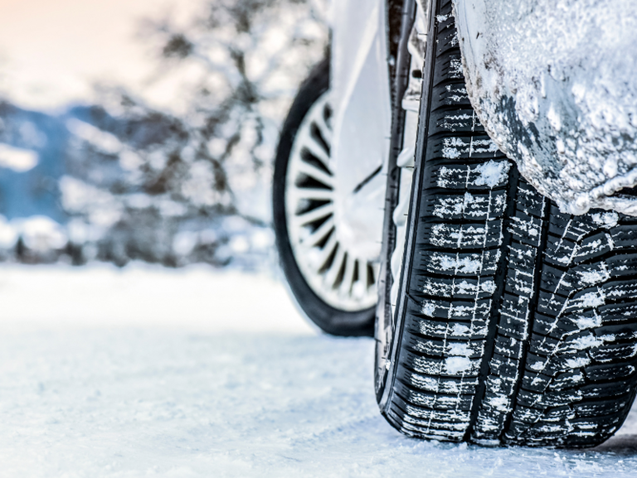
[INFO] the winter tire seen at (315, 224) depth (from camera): 1.69 m.
